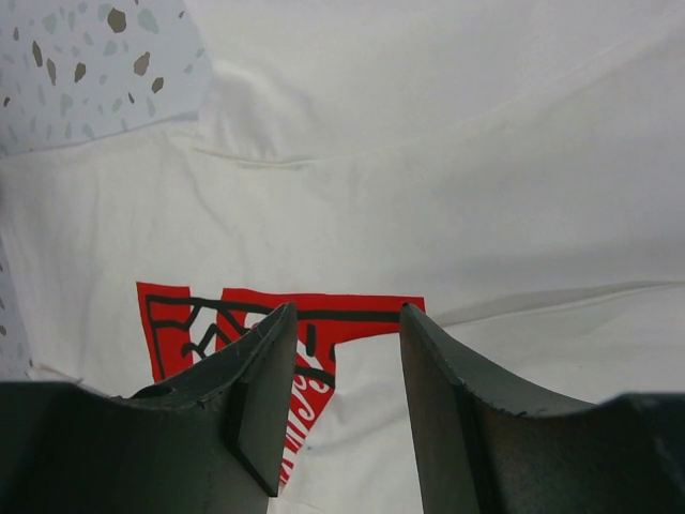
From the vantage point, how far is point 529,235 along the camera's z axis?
0.195 meters

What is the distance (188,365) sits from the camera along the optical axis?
13.37 inches

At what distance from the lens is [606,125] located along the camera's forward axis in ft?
0.563

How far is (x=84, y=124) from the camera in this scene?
34.2cm

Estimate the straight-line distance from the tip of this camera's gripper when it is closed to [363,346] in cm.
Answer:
10.8

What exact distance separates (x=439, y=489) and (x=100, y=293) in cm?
38.7

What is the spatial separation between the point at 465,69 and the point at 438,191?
57 millimetres

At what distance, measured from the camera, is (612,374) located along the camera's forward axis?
19.0 cm

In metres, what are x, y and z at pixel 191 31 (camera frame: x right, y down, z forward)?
(-0.102, -0.148, 0.267)

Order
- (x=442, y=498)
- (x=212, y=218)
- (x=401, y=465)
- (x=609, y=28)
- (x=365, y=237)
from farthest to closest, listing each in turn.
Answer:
(x=212, y=218) → (x=401, y=465) → (x=365, y=237) → (x=609, y=28) → (x=442, y=498)

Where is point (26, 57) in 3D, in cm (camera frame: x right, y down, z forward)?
(-28.2, -17.9, 36.1)

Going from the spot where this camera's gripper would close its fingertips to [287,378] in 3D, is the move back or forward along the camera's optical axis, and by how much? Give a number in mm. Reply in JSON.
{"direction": "back", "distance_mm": 22}

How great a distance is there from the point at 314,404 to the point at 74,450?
0.841 ft

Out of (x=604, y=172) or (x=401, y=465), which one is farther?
(x=401, y=465)

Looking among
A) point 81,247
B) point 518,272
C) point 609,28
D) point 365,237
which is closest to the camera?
point 609,28

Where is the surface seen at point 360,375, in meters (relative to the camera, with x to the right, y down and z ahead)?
(0.006, 0.068, 0.258)

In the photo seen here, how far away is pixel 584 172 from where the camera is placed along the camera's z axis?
0.587 feet

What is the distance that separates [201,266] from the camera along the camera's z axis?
0.306 metres

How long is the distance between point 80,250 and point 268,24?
0.277 m

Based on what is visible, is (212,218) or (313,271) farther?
(212,218)

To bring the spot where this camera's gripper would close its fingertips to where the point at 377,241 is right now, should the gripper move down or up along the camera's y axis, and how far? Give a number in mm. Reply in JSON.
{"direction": "up", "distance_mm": 30}

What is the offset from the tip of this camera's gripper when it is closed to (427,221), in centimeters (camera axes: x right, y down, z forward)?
(4.1, -4.0, 6.8)

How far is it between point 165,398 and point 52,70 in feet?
1.311

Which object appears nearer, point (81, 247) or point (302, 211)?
point (302, 211)

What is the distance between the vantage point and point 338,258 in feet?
0.814

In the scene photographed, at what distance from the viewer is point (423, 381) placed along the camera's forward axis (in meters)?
0.103

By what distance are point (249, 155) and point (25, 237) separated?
0.321 meters
